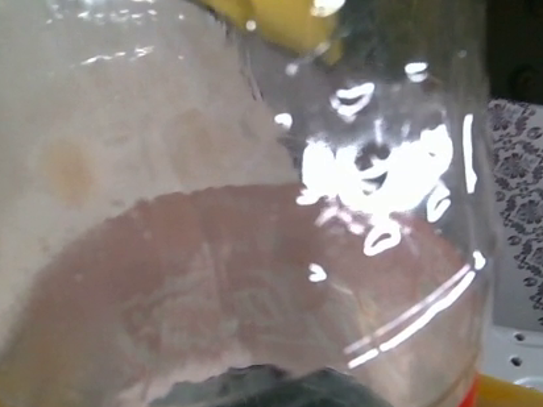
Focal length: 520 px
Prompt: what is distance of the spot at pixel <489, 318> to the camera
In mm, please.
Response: About 631 mm

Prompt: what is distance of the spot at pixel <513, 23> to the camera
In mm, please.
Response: About 100 mm

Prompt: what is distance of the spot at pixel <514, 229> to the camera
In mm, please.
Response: About 582 mm

